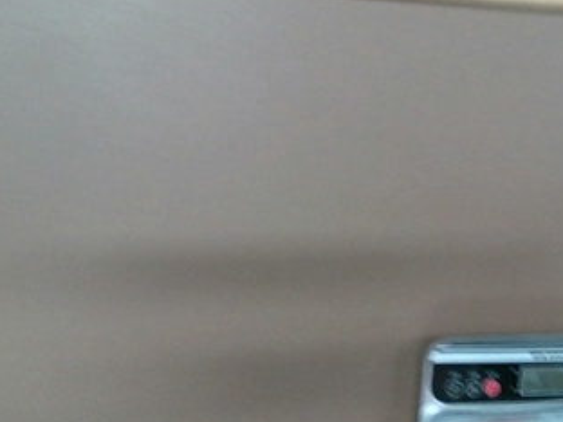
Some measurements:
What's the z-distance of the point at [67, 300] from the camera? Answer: 47.3 cm
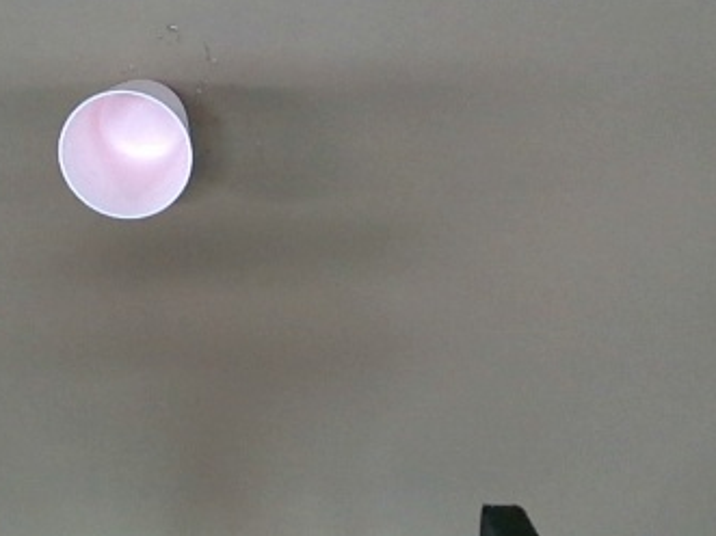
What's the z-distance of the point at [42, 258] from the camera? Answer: 56.8 cm
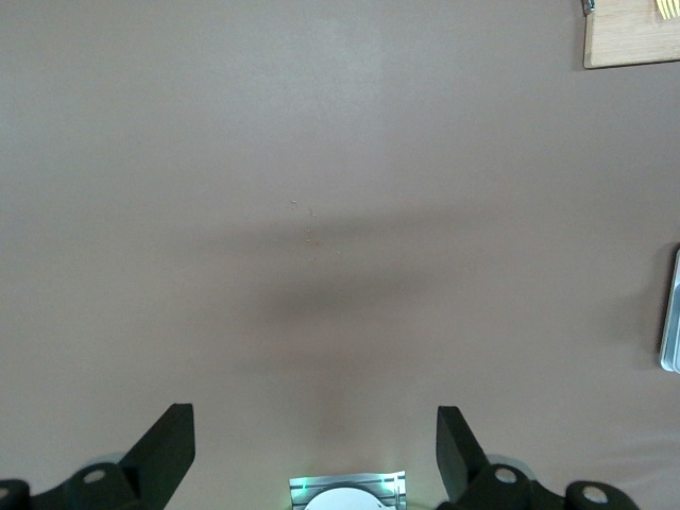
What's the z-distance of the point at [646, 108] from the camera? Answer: 52.4 cm
